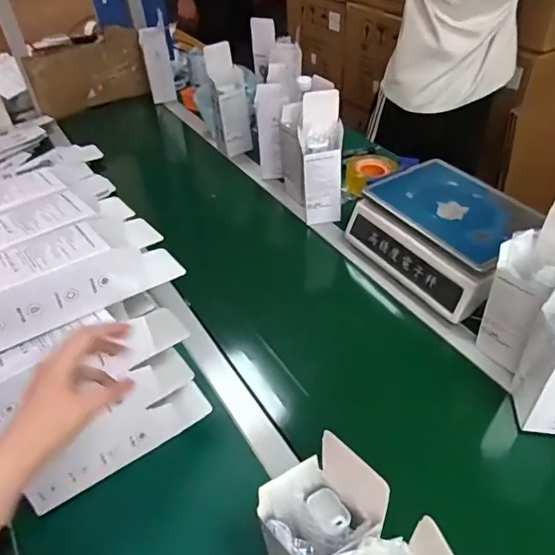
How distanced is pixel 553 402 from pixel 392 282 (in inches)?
12.71

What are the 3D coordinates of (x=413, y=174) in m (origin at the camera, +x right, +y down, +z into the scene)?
(0.252, -0.192, 0.909)

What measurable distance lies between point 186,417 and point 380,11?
1.490 metres

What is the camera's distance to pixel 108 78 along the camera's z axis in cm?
145.2

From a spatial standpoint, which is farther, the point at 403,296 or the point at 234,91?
the point at 234,91

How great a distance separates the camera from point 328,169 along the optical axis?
928 mm

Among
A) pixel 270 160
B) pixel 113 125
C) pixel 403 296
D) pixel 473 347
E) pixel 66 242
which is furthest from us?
pixel 113 125

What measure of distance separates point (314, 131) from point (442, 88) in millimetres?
476

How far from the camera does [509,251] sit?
0.645 metres

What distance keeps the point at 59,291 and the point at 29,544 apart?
312mm

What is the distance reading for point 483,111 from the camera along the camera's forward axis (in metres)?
1.376

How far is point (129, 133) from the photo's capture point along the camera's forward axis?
1658 millimetres

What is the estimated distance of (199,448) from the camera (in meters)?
0.686

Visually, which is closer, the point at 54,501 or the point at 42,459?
the point at 42,459

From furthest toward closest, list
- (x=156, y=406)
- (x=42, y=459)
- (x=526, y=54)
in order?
(x=526, y=54) > (x=156, y=406) > (x=42, y=459)

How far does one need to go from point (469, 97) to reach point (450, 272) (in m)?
0.694

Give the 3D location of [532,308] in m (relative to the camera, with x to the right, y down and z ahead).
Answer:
(0.335, 0.041, 0.640)

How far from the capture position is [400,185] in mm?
885

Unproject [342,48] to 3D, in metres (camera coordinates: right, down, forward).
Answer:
(0.242, -0.854, 1.824)

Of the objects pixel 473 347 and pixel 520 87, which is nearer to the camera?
pixel 473 347

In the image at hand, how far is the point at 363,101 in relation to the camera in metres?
1.820

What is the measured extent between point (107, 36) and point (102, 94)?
18.6 cm

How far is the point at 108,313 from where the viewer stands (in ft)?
1.923
